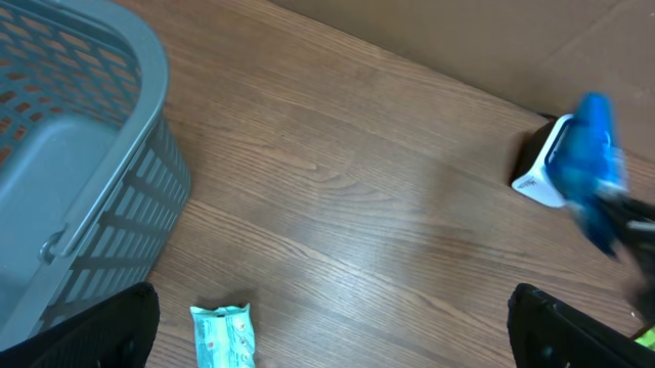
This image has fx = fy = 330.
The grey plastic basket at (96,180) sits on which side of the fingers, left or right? From what I can see, left.
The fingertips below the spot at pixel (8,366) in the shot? No.
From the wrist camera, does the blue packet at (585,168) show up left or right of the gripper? Right, no doubt.
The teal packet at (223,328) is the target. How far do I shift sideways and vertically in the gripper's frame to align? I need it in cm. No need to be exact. It's 13 centimeters left and 27 centimeters down in the gripper's frame.
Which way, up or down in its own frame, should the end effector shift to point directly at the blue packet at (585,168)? In the gripper's frame, the vertical direction toward the blue packet at (585,168) is down.
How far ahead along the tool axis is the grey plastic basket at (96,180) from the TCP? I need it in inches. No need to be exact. 5 inches forward.
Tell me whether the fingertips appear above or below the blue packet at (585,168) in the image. The fingertips appear below the blue packet at (585,168) in the image.
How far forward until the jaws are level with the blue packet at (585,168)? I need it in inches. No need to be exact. The blue packet at (585,168) is 9 inches ahead.
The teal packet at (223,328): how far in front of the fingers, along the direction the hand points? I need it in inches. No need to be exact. Approx. 9 inches.
